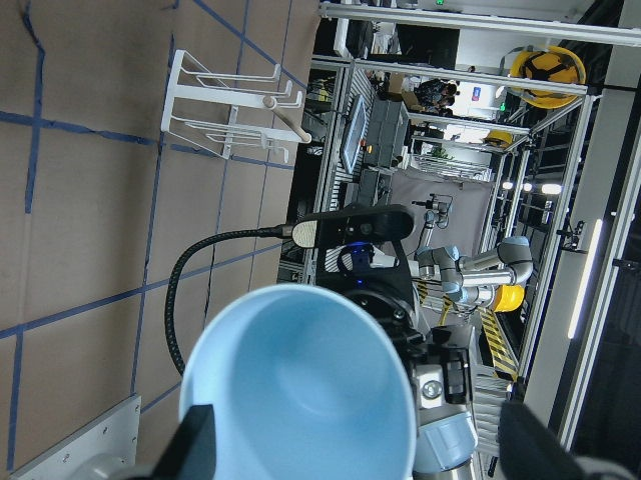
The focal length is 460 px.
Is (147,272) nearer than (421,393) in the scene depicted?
No

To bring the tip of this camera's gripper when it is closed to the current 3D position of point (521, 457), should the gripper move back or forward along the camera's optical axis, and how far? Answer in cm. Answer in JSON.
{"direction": "back", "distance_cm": 3.2}

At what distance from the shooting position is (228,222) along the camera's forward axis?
103.4cm

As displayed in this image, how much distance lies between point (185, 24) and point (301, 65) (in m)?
0.596

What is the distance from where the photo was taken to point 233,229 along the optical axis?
106.6 centimetres

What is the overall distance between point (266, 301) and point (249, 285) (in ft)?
3.564

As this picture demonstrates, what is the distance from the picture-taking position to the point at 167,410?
934mm

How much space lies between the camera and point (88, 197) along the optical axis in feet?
1.980

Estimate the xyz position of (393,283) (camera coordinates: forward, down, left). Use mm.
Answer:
(324, 31, -48)

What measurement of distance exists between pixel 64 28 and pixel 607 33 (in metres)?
1.232

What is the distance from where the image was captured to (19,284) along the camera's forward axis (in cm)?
52.6

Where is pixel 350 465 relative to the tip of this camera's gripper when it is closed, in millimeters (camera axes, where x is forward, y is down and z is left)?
(15, 27, 2)

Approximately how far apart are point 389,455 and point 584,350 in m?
1.421

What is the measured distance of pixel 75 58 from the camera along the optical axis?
540mm

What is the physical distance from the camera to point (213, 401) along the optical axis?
0.171 meters

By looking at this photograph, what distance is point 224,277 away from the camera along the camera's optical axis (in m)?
1.075

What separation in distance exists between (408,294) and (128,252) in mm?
526

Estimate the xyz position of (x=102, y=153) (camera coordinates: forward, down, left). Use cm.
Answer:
(61.2, -11.4, 29.4)

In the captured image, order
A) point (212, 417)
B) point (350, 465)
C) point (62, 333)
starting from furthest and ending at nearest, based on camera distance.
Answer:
point (62, 333)
point (350, 465)
point (212, 417)

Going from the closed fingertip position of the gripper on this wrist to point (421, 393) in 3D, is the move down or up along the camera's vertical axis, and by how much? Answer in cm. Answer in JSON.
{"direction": "down", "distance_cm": 3.8}

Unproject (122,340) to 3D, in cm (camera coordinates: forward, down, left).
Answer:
(74.0, 16.2, 32.3)

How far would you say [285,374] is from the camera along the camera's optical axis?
0.648ft

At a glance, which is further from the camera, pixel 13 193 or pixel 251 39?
pixel 251 39

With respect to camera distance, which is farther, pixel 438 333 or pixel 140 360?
pixel 140 360

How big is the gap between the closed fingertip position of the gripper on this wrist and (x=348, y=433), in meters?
0.034

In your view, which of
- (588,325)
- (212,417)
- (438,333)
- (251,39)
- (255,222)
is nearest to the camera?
(212,417)

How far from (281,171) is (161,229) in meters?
0.573
